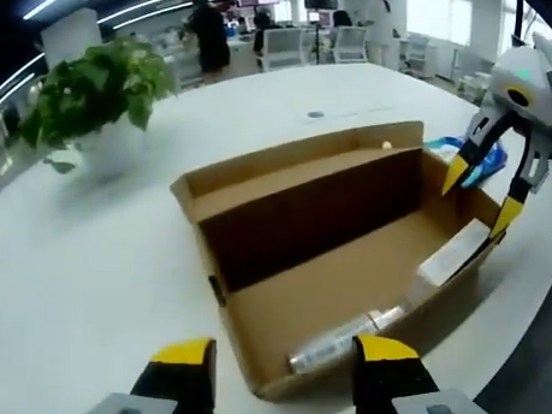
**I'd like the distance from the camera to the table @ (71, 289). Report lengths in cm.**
About 27.3 centimeters.

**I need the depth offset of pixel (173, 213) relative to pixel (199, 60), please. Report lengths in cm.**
About -198.4 centimeters.

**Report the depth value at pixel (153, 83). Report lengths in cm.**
About 45.8 centimeters.

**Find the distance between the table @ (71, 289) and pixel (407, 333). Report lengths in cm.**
About 44.2 centimeters.

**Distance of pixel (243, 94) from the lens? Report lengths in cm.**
About 78.3 centimeters.

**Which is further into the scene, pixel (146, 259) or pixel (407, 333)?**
Pixel (146, 259).

